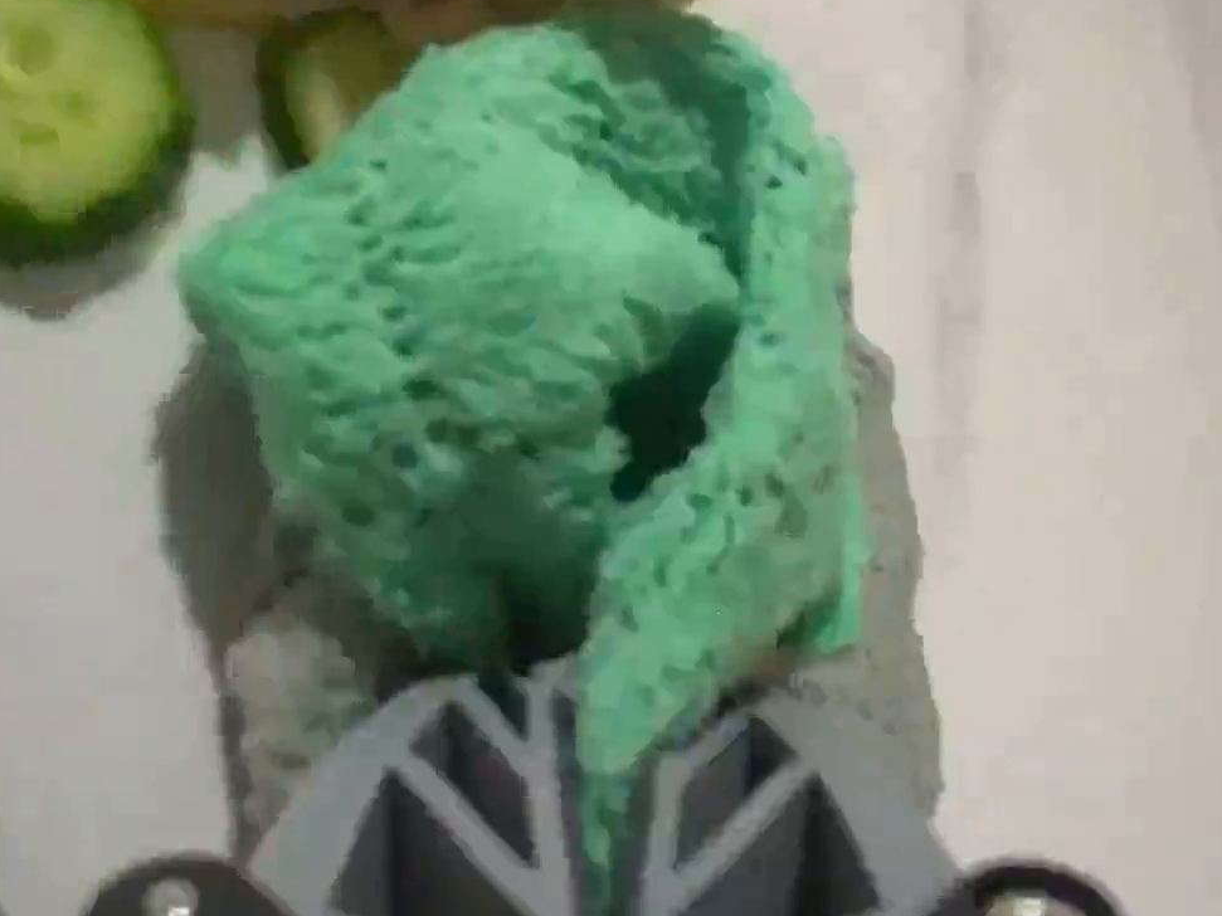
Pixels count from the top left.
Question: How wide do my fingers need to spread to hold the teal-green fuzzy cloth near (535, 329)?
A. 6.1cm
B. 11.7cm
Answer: A. 6.1cm

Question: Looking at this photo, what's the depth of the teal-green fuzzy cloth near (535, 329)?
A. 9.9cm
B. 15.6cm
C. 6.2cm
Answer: A. 9.9cm

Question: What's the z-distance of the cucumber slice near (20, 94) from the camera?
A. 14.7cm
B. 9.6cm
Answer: B. 9.6cm

